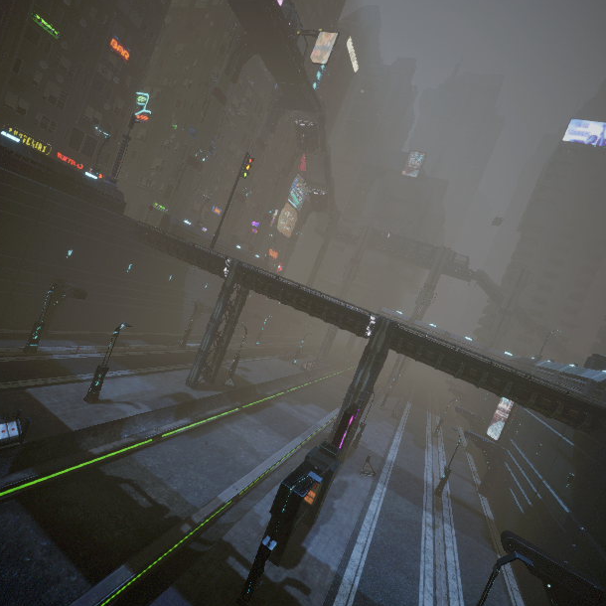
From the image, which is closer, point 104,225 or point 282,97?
point 104,225

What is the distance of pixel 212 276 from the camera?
44914 mm

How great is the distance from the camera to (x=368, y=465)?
25.4m

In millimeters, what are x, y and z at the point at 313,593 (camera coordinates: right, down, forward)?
(433, 12332, 13362)

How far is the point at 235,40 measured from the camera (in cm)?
3972

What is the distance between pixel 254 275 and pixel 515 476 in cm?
2681

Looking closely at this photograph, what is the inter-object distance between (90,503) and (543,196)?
91.3 metres

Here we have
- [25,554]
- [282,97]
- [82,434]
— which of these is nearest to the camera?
[25,554]

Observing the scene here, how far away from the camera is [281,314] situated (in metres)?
69.3

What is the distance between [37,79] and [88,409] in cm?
3094

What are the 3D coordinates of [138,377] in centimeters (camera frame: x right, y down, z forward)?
(-1370, 617, 2643)

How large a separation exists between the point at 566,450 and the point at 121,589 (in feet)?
80.3

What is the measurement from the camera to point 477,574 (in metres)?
18.5

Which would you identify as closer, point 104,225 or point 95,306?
point 104,225

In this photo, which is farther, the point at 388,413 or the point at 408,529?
the point at 388,413

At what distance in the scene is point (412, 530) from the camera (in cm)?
2026

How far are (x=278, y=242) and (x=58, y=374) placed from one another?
59.4 meters

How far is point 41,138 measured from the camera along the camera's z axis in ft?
106

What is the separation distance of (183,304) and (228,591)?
114 feet

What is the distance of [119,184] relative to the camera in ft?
158

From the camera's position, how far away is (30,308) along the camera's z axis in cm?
2680

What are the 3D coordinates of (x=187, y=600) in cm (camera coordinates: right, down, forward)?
(-413, 1061, 1123)

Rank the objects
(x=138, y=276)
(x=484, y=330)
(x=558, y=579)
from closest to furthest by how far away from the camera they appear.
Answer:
(x=558, y=579), (x=138, y=276), (x=484, y=330)
